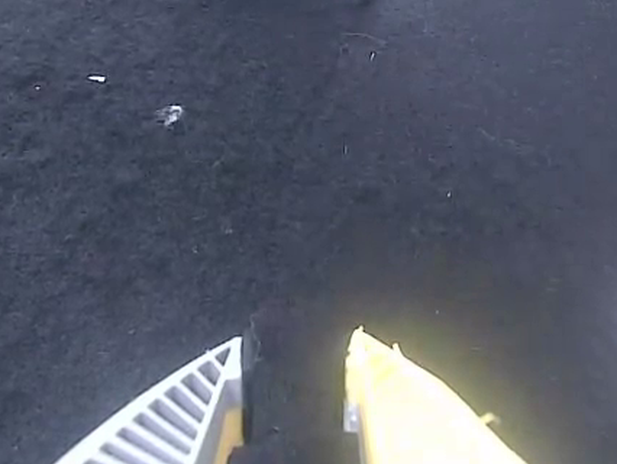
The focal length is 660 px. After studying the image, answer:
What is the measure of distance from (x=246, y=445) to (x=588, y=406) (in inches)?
4.27

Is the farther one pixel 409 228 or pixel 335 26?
pixel 335 26

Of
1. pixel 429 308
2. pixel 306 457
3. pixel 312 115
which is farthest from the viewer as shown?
pixel 312 115

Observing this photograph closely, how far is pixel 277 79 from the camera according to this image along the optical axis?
0.26 m

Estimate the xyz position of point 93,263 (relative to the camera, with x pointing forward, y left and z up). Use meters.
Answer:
(0.201, 0.065, -0.009)

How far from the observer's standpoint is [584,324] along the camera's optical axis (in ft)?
0.73

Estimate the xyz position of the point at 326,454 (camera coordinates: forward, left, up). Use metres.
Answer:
(0.184, -0.005, -0.062)

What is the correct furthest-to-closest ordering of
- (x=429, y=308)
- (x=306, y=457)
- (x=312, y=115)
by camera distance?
(x=312, y=115) → (x=429, y=308) → (x=306, y=457)

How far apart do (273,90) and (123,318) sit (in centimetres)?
10.9

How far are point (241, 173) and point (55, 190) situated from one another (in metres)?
0.06

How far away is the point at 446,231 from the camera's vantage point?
235 millimetres

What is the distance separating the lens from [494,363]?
20.9 centimetres

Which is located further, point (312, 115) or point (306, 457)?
point (312, 115)

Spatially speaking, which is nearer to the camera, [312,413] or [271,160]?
[312,413]

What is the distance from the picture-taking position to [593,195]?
25.8 centimetres

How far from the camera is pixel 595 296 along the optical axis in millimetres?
231

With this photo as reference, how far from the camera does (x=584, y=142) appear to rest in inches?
10.75

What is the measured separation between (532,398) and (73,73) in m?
0.19

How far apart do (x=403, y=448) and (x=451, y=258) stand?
0.14 m

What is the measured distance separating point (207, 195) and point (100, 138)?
0.04m

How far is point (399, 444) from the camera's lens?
101 millimetres

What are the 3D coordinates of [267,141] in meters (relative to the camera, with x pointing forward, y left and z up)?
(0.242, 0.015, 0.033)

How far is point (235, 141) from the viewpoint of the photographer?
9.40 inches
